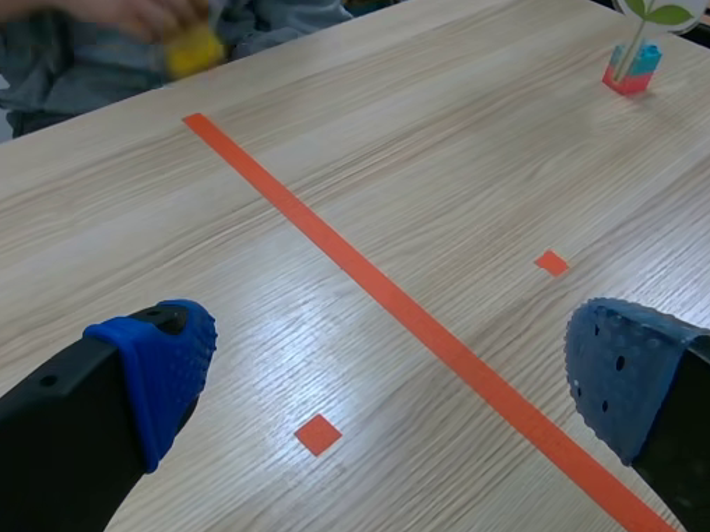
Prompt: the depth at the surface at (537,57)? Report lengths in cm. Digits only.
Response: 62.1

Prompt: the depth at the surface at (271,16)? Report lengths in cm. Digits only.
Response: 69.1

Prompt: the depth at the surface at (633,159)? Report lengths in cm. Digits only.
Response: 49.9

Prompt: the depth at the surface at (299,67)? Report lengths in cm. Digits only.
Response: 58.9

